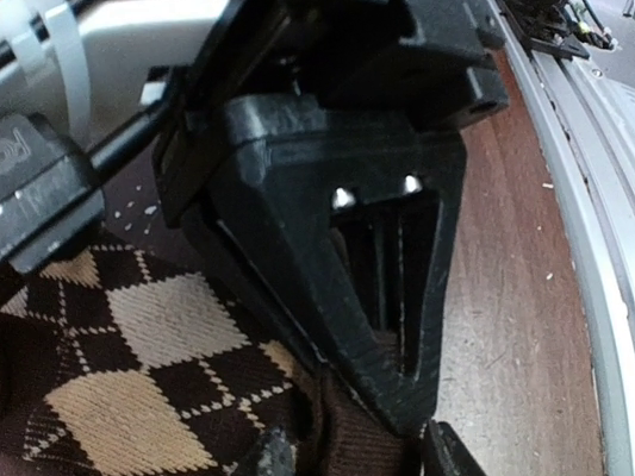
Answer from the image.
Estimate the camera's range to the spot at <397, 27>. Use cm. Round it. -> 6 centimeters
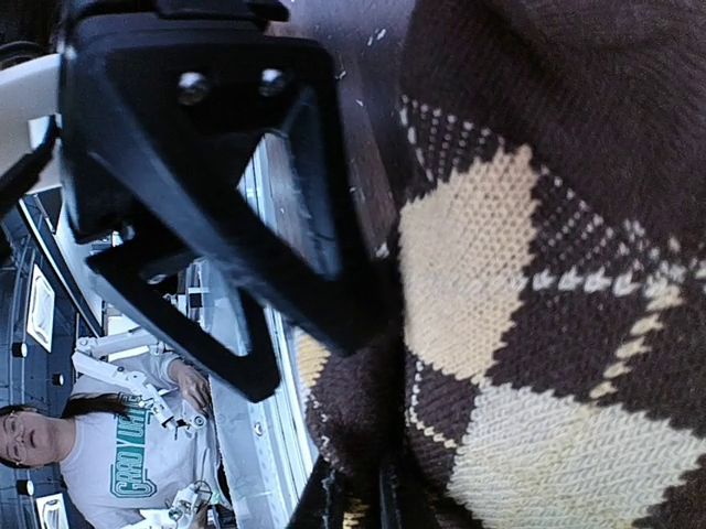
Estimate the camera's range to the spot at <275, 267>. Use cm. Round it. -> 7 centimeters
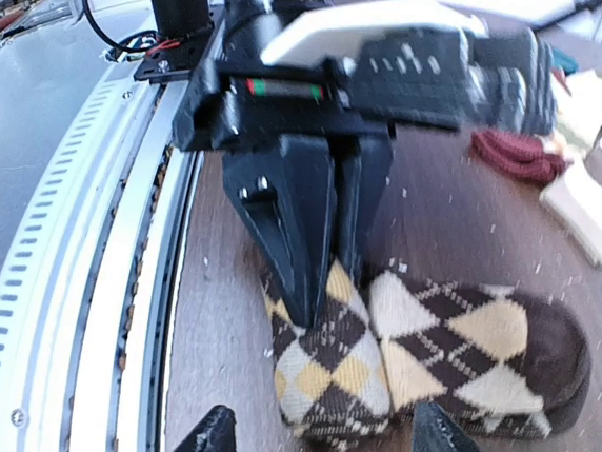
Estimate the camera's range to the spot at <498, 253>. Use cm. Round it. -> 20 centimeters
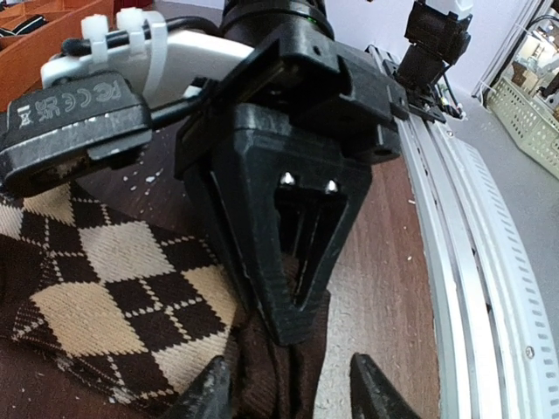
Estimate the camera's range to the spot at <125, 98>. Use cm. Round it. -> 7 centimeters
